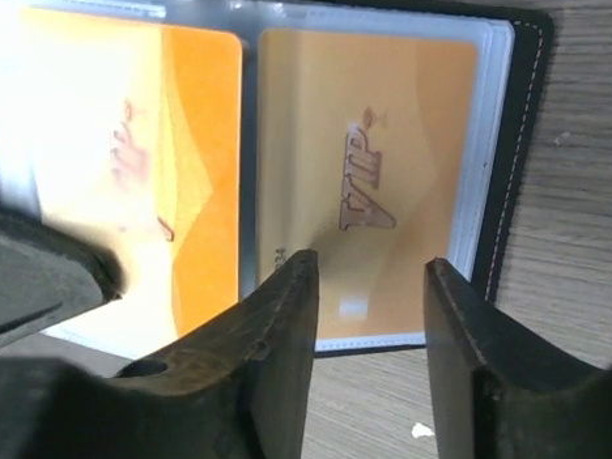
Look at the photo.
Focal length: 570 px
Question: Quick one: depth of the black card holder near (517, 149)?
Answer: Approximately 0.152 meters.

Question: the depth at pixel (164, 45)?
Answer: Looks like 0.121 meters.

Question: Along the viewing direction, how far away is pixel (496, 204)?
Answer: About 0.158 meters from the camera.

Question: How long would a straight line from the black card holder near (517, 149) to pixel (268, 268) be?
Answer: Around 0.076 meters.

